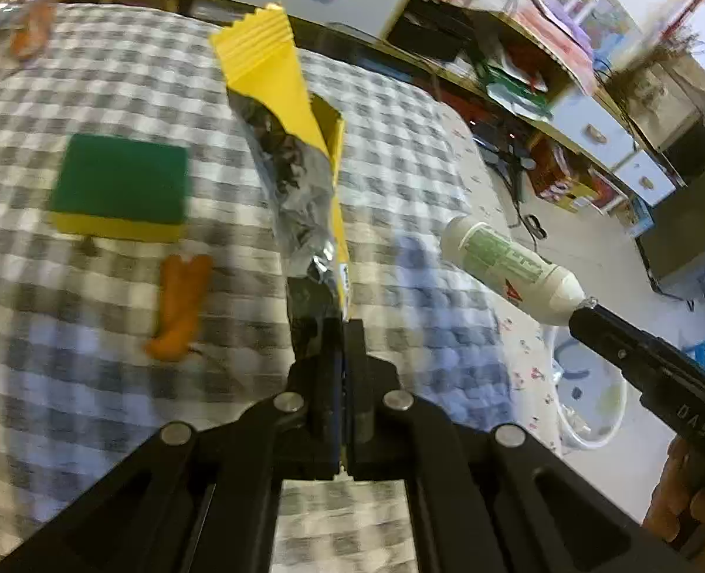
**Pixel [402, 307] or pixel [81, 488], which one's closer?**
pixel [81, 488]

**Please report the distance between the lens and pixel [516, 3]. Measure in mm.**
582

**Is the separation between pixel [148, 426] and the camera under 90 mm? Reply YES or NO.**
NO.

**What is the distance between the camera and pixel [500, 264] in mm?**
206

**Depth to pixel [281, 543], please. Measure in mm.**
164

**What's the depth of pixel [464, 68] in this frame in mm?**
775

